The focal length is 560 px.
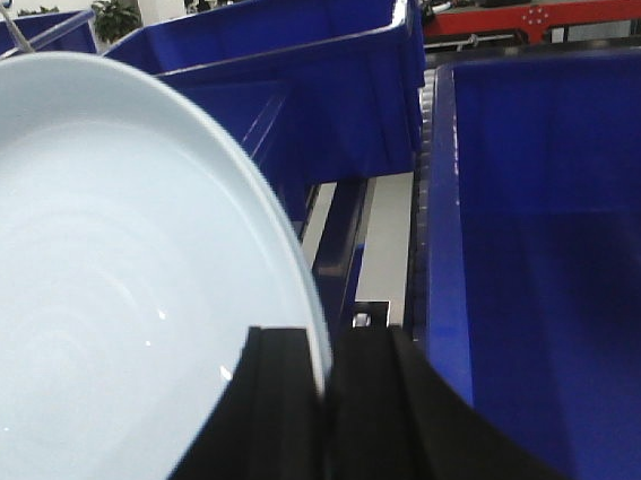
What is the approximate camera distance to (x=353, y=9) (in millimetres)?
881

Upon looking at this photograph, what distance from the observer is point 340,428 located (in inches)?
3.40

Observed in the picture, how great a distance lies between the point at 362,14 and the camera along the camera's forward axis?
2.889ft

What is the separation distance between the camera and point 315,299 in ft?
0.42

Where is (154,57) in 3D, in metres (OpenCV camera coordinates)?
(-0.295, -0.326, 0.984)

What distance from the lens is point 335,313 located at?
1.639 ft

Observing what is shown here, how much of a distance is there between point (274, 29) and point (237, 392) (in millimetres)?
915

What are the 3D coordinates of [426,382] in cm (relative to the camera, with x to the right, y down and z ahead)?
(1.8, 2.4, 9.5)

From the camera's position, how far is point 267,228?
0.14 meters

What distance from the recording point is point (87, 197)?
0.568 ft

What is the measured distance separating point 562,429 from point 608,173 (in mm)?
286

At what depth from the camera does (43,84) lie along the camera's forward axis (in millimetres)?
162

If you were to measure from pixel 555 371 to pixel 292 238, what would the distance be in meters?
0.37

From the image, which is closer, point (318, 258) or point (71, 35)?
point (318, 258)

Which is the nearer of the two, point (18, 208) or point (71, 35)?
point (18, 208)

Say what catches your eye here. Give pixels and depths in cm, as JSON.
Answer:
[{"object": "pale bluish-white plate", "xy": [109, 302], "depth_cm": 17.0}]

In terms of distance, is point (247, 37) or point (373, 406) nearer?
point (373, 406)

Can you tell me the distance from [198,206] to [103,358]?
54 millimetres
